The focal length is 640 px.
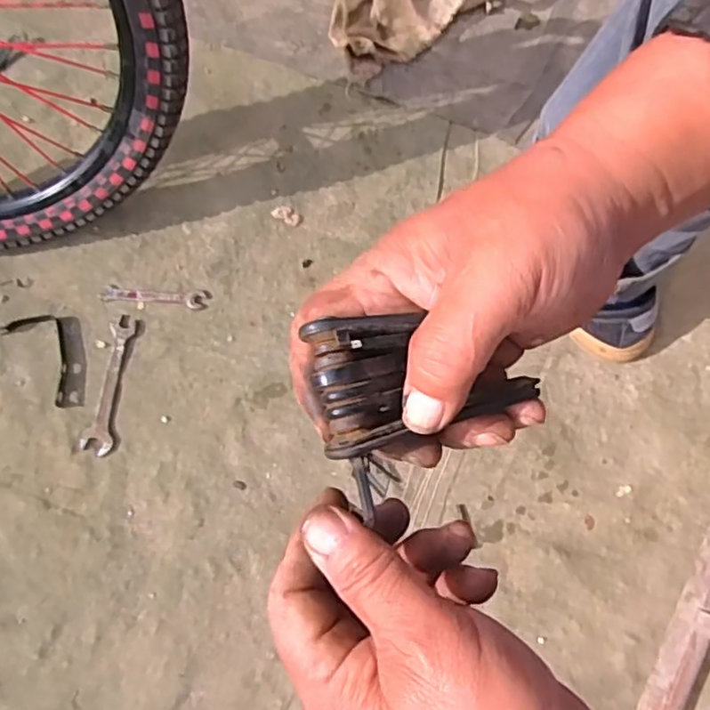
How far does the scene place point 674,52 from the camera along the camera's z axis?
0.221 m

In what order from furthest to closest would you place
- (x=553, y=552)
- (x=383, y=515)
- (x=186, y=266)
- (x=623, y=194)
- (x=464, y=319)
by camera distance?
1. (x=186, y=266)
2. (x=553, y=552)
3. (x=383, y=515)
4. (x=623, y=194)
5. (x=464, y=319)

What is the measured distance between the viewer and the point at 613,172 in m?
0.221

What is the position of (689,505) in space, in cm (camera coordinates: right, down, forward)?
(34.8, 15.7, 66.7)

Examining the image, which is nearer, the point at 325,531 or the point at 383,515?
the point at 325,531

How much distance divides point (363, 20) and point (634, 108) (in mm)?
683

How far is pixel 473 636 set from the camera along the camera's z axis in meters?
0.197

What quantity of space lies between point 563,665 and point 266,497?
13.21 inches

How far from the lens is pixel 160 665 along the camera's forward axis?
601 millimetres

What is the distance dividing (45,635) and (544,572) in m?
0.485

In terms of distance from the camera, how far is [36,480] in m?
0.653

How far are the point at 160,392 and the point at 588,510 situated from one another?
46.5 cm

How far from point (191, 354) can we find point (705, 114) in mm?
567

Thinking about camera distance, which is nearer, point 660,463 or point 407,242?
point 407,242

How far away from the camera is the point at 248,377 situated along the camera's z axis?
0.691m

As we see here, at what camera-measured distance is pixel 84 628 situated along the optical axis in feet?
1.992

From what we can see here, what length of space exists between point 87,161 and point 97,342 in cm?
18.8

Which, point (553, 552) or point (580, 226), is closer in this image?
point (580, 226)

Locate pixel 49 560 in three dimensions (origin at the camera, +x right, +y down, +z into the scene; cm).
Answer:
(-30.0, 20.1, 63.0)

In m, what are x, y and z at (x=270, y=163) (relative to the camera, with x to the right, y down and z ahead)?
(-0.100, -0.228, 0.765)

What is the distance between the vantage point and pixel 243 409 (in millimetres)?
683

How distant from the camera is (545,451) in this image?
0.679 metres

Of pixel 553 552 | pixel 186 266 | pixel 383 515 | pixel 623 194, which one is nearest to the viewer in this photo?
pixel 623 194
